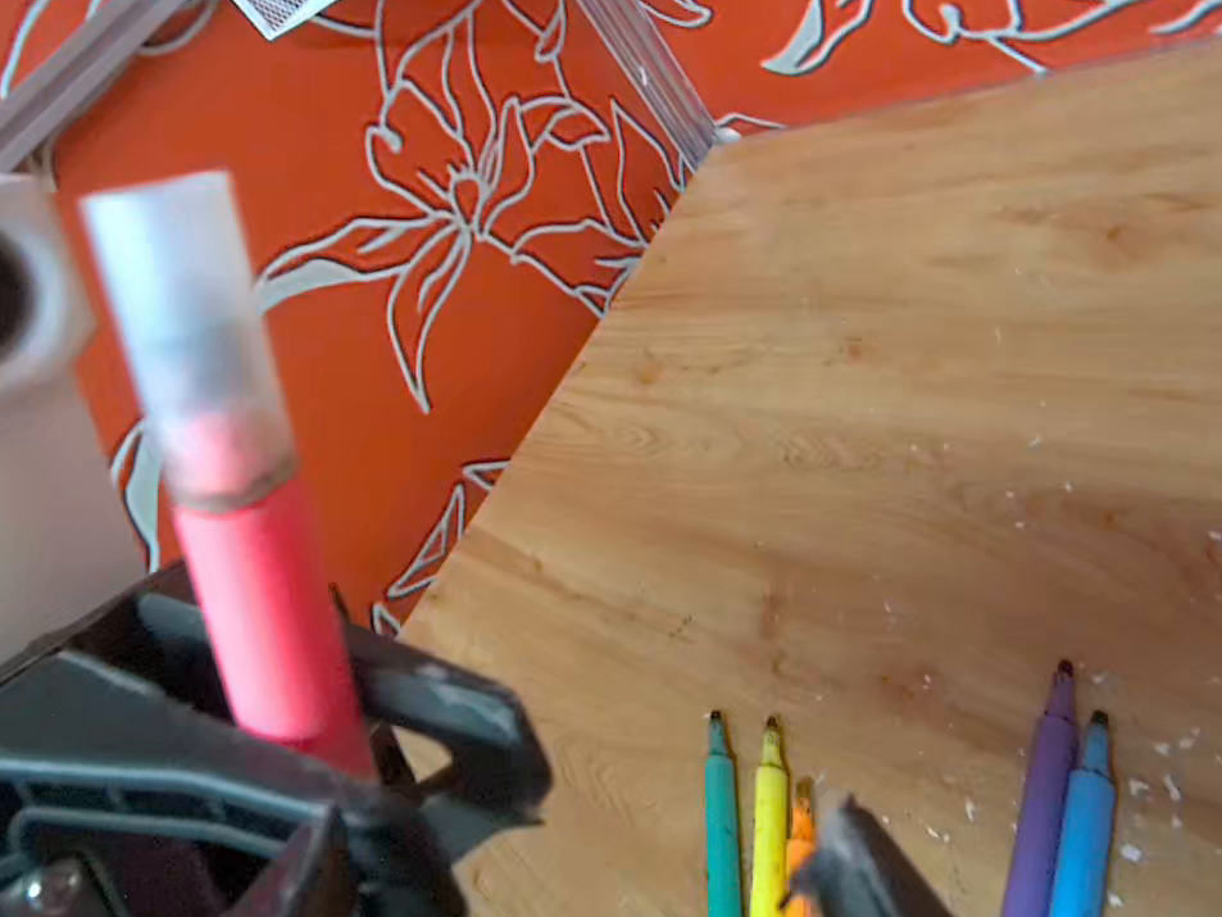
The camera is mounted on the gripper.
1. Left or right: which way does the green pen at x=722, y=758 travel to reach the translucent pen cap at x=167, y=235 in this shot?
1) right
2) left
2
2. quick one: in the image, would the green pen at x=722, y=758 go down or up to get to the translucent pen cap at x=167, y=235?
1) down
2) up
2
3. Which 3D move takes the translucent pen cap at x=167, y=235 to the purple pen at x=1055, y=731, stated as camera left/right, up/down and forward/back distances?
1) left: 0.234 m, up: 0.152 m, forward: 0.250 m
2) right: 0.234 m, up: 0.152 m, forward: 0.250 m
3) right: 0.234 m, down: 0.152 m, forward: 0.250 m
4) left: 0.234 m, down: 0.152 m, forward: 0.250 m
3
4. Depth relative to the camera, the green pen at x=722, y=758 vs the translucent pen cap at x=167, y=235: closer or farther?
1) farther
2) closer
1
